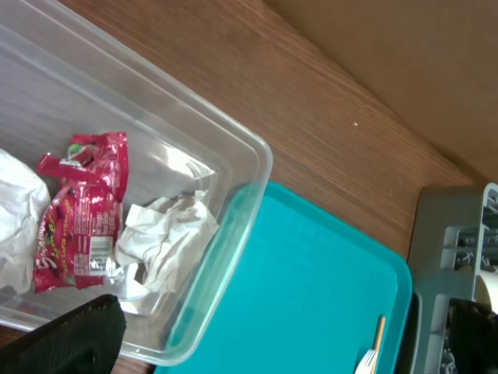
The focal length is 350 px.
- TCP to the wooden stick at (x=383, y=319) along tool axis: 27 centimeters
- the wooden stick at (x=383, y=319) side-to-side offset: Right 13 centimeters
